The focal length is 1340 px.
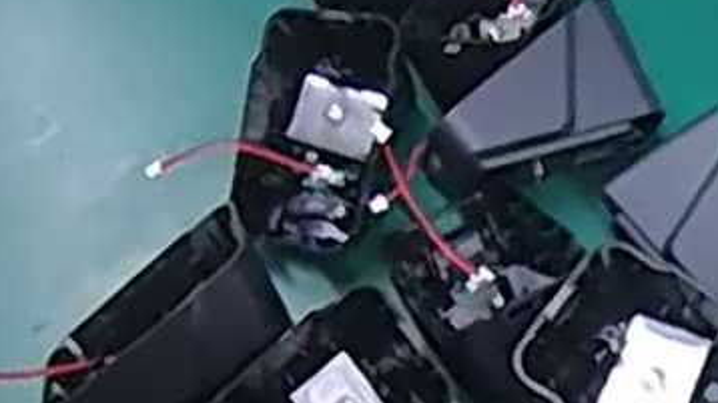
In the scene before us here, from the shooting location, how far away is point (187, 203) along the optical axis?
0.404 m

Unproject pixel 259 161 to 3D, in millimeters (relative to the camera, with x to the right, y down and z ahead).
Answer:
(-30, -12, 401)

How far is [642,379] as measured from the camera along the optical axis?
1.072 ft

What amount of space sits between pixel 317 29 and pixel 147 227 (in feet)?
0.258

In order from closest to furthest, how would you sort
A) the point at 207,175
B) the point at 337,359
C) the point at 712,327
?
the point at 712,327 → the point at 337,359 → the point at 207,175

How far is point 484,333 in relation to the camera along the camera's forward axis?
1.091ft

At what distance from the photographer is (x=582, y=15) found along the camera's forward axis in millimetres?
382

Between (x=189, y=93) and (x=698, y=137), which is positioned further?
(x=189, y=93)

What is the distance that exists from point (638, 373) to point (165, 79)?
0.618ft

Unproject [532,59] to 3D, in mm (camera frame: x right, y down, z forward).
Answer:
(49, -40, 379)

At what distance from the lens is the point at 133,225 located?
1.345 feet

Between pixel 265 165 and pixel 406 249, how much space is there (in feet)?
0.161

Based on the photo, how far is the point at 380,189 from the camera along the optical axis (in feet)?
1.255

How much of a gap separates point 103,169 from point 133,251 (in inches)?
1.32

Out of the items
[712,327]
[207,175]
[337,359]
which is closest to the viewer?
[712,327]

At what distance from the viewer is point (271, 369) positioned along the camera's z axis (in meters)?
0.359

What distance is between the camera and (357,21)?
1.274ft

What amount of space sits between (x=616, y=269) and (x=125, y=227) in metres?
0.157

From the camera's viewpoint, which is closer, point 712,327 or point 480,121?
point 712,327

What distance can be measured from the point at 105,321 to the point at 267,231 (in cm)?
5.4

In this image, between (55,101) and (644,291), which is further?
(55,101)

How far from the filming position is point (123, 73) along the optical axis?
441mm

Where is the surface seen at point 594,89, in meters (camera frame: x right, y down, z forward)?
(0.067, -0.032, 0.379)
